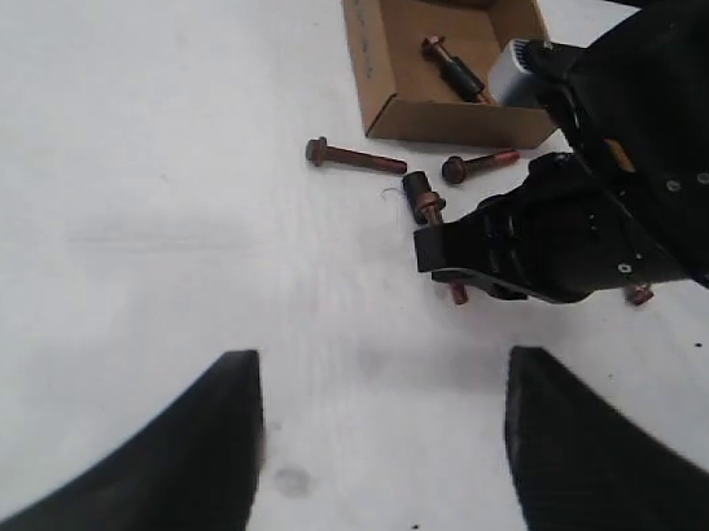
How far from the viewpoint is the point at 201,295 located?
36.4cm

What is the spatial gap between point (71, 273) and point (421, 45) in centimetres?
31.6

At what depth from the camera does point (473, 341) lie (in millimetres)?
414

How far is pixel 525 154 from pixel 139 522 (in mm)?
473

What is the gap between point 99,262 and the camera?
1.156ft

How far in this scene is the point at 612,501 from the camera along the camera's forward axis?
0.242ft

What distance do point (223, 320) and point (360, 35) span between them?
0.23 m

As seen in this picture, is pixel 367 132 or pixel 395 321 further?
pixel 367 132

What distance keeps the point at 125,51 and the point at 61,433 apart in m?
0.24

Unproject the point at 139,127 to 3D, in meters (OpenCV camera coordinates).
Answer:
(-0.131, -0.085, 0.393)

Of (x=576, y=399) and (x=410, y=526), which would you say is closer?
(x=576, y=399)

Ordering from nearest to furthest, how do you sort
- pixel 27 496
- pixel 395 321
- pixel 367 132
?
pixel 27 496
pixel 395 321
pixel 367 132

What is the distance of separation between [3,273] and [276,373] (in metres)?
0.15

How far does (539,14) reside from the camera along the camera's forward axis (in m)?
0.50

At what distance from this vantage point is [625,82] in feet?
0.68

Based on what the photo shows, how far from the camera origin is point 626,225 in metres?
0.25

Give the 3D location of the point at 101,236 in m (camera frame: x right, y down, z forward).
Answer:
(-0.139, -0.016, 0.358)

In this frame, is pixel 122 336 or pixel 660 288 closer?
pixel 122 336

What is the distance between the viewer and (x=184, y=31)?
43.4cm

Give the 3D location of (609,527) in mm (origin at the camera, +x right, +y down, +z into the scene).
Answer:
(29, 30, 75)

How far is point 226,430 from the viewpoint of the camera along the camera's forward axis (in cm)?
9.7

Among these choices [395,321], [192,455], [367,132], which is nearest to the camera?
[192,455]
